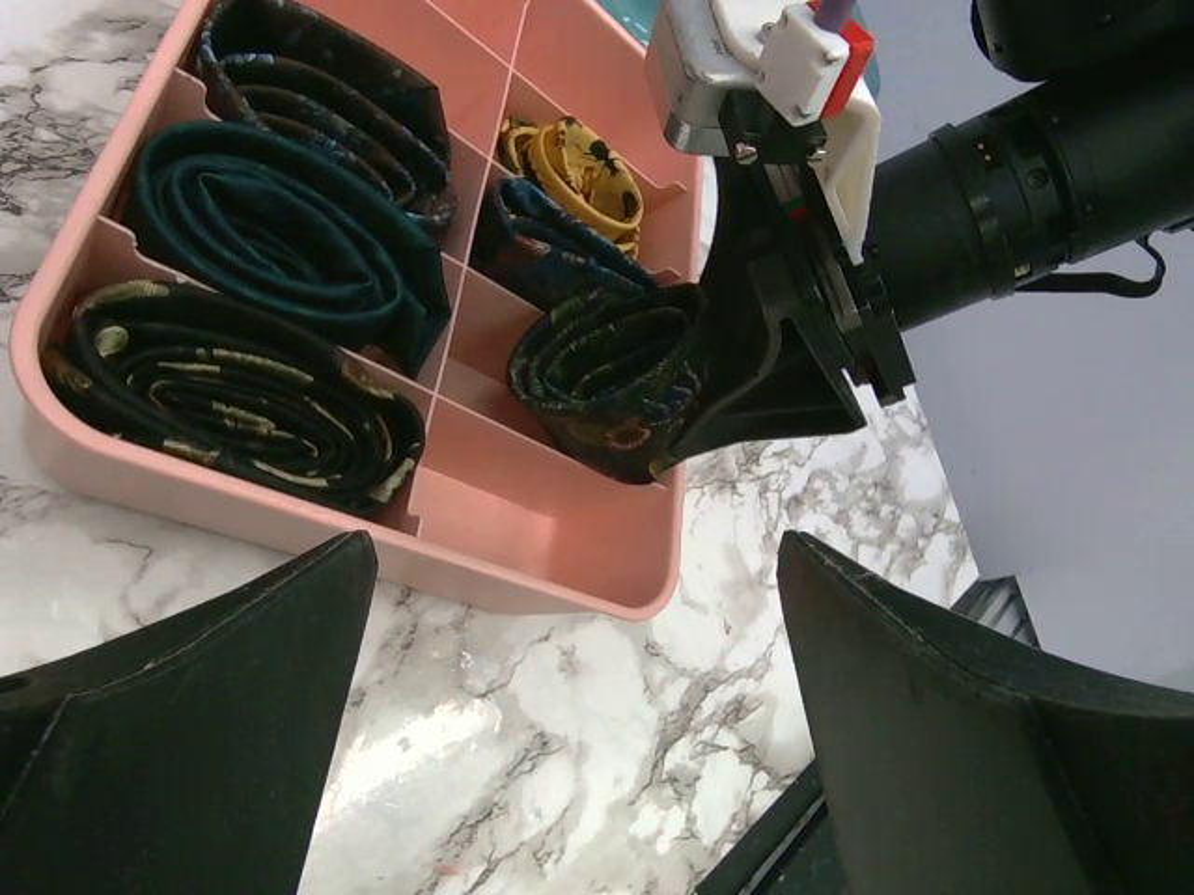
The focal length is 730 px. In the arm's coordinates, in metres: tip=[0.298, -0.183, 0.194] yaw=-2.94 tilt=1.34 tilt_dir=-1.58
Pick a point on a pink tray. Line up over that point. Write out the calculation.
Pink tray: at (504, 526)
Spot straight below the gripper: (269, 642)
Gap right in the image ~ 0.101 m
Gap up in the image ~ 0.064 m
Image right, in the arm's axes = (cos(yaw), sin(yaw)) = (cos(-2.94), sin(-2.94)) = (-0.980, -0.200)
Image up, in the arm's axes = (-sin(yaw), cos(yaw)) = (0.200, -0.980)
Move = gap right * image right + gap up * image up = 0.101 * (-0.980, -0.200) + 0.064 * (0.200, -0.980) = (-0.086, -0.083) m
New position = tip + move = (0.298, -0.183) + (-0.086, -0.083) = (0.212, -0.266) m
Length of the move = sqrt((-0.086)**2 + (-0.083)**2) = 0.120 m
Already lined up (within 0.02 m)? 0.120 >= 0.02, so no
